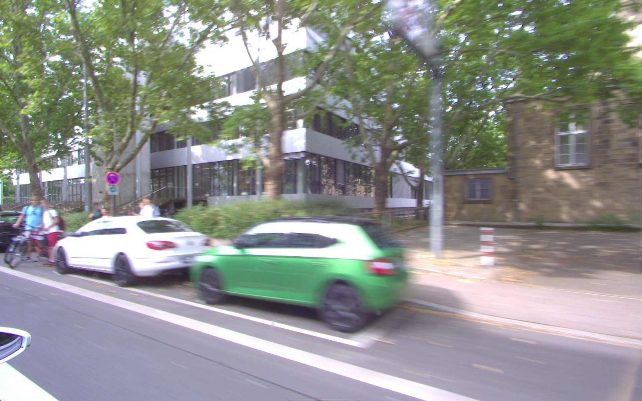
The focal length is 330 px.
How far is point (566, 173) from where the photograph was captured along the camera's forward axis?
60.6 ft

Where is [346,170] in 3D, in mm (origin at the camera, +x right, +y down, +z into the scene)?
(2544, -3419, 32627)

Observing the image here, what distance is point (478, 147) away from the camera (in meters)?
31.0

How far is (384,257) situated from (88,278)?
702 cm

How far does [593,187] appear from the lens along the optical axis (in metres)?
17.8

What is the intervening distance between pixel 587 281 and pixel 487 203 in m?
15.0

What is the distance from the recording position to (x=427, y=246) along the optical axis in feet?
37.0

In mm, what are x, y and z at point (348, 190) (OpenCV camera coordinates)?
(2614, -1463, 31282)

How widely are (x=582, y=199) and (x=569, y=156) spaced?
2.44 meters

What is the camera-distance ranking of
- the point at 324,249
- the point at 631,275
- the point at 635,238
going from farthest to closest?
the point at 635,238 > the point at 631,275 > the point at 324,249

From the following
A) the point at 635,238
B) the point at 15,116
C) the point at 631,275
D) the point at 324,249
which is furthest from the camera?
the point at 15,116

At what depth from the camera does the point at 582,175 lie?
712 inches

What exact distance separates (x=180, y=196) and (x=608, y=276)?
1370 inches

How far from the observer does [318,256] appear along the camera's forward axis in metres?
4.45

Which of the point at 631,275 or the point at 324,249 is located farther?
the point at 631,275

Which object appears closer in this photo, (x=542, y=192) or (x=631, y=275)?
(x=631, y=275)

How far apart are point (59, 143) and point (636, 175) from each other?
31.8 m

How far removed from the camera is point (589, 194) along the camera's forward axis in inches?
706

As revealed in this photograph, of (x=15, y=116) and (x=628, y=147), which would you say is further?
(x=15, y=116)

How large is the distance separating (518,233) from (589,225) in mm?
3704

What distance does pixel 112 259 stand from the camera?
6959 mm

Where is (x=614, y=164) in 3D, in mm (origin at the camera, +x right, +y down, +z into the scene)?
(15477, -2152, 17361)

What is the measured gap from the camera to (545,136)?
1896 cm
